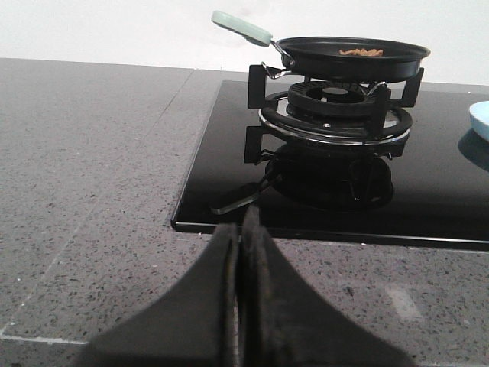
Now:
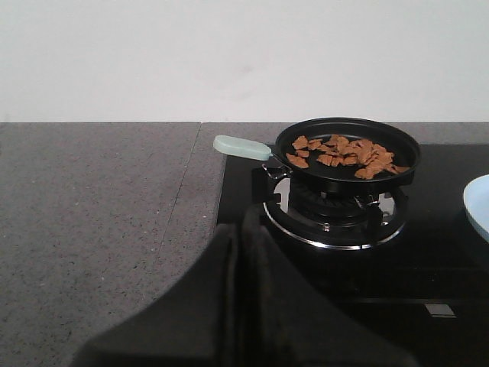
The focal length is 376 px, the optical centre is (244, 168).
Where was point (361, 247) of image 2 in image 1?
[363, 143]
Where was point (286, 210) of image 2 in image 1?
[283, 115]
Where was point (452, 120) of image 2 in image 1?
[450, 82]
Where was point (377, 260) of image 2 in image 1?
[380, 154]
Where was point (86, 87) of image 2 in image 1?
[77, 22]
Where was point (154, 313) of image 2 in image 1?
on the gripper
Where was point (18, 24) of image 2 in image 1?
out of view
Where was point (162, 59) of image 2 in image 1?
out of view
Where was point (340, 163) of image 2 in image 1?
hidden
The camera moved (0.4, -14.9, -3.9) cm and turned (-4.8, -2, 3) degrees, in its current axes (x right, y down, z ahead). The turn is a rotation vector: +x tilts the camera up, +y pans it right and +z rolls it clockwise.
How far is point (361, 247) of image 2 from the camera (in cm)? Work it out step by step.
Match in image 1: (363, 143)
Lens distortion: small
Corrected for the turn = (363, 143) rotated by (4.8, 2, -3) degrees = (377, 104)
Parallax in y = 104 - 247 = -143 px
Pixels from centre = 104 - 168 = -64 px
Depth = (focal length · move down - pixels from centre · move ahead) / parallax = (376 · (-14.9) - (-64) · (-3.9)) / (-143) = (-5602.4 - 249.6) / (-143) = -5852 / (-143) = 40.9 cm
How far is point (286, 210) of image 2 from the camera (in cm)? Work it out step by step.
Match in image 1: (283, 115)
Lens distortion: small
Corrected for the turn = (283, 115) rotated by (4.8, 2, -3) degrees = (293, 80)
Parallax in y = 80 - 210 = -130 px
Pixels from centre = 80 - 168 = -88 px
Depth = (focal length · move down - pixels from centre · move ahead) / parallax = (376 · (-14.9) - (-88) · (-3.9)) / (-130) = (-5602.4 - 343.2) / (-130) = -5945.6 / (-130) = 45.7 cm
